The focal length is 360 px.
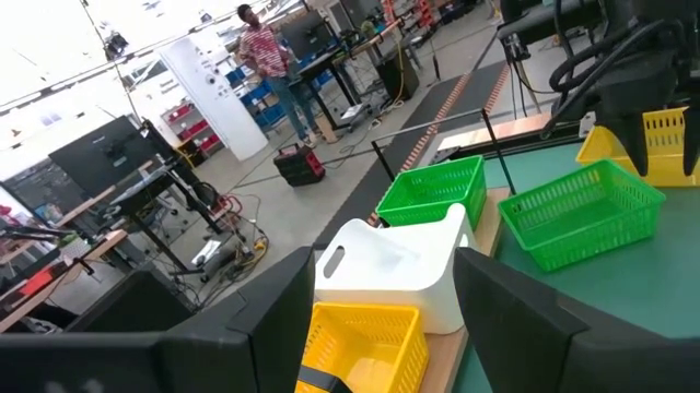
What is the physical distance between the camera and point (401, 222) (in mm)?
576

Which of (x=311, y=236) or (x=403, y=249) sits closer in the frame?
(x=403, y=249)

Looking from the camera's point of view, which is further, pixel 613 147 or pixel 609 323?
pixel 613 147

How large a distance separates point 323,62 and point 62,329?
352.8 centimetres

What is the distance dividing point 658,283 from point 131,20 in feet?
16.68

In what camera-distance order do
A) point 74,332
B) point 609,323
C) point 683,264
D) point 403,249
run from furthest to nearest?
1. point 74,332
2. point 403,249
3. point 683,264
4. point 609,323

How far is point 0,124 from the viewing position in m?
3.36

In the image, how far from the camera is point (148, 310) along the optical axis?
92.36 inches

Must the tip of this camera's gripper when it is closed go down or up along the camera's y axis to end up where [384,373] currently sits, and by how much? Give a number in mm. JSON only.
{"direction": "down", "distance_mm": 189}

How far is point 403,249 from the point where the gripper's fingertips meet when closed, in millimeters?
410

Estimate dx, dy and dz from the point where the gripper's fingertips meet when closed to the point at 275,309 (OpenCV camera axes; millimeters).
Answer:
(-25, 3, -40)

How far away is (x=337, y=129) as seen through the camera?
447.5 cm

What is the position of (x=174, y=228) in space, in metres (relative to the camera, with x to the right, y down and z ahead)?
(-2.090, 0.337, 4.122)

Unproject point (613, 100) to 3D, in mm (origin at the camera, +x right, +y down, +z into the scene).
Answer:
(232, -89, 313)

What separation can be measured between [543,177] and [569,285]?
0.794 ft

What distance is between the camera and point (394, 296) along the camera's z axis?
0.38 m

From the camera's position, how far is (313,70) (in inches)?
159.35

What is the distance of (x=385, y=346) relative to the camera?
0.44m

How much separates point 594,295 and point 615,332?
1.358 feet

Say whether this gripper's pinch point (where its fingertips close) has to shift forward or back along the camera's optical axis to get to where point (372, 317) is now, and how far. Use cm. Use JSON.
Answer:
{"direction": "forward", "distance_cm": 29.8}

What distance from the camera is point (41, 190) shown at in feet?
10.53

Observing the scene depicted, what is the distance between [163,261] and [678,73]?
3.81 meters

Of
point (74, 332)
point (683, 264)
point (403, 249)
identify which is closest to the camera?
point (683, 264)

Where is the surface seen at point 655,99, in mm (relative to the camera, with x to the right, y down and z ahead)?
(251, -83, 291)

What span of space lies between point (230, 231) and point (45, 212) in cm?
167.3

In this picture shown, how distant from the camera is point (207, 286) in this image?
3.03m

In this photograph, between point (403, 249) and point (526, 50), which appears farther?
point (526, 50)
